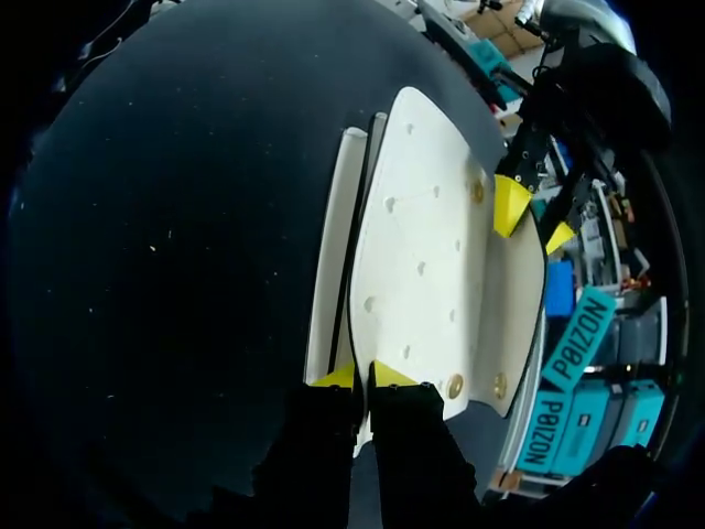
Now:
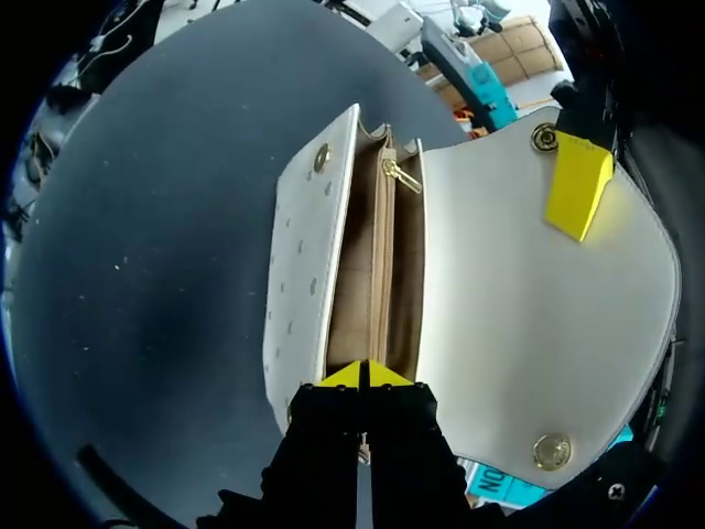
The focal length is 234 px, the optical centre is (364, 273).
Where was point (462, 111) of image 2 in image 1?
hidden
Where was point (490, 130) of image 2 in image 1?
[501, 106]
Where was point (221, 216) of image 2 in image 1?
[322, 169]
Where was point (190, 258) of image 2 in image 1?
[285, 224]
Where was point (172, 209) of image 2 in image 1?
[248, 156]
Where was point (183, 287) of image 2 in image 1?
[279, 268]
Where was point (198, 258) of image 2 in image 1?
[299, 224]
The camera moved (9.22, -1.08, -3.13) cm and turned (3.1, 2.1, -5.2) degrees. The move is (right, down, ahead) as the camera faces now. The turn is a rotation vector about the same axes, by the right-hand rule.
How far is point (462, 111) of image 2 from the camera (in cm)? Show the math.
Match in image 1: hidden, so can't triangulate
Depth by eye ~ 221.3 cm
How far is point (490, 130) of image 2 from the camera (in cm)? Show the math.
Match in image 1: (501, 106)
Lens distortion: too large to triangulate
Depth by eye ~ 102.2 cm
